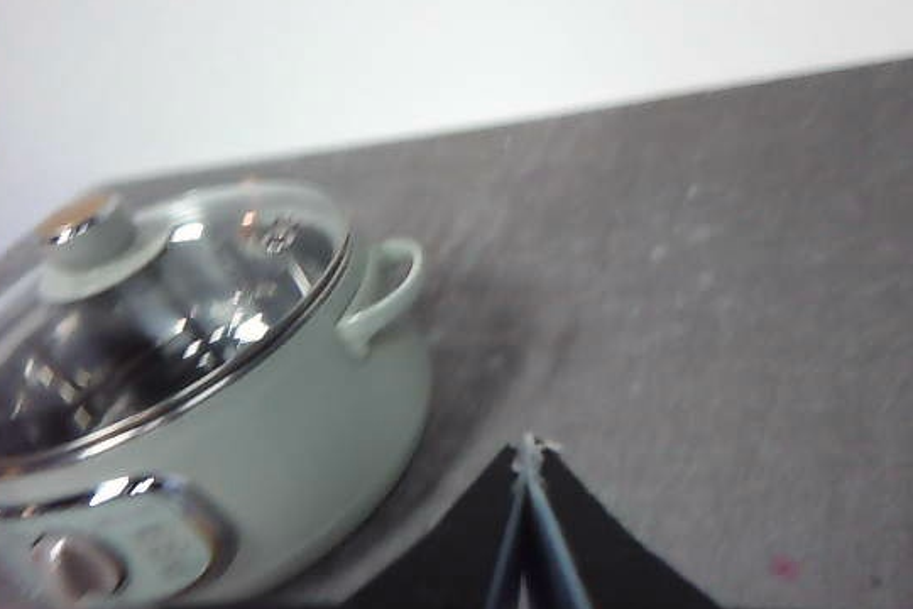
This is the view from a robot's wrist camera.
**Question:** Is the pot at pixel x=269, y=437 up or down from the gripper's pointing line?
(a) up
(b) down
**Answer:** b

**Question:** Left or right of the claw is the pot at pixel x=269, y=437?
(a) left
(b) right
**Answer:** a

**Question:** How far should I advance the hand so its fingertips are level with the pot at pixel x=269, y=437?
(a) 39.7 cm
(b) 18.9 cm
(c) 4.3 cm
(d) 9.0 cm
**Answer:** b

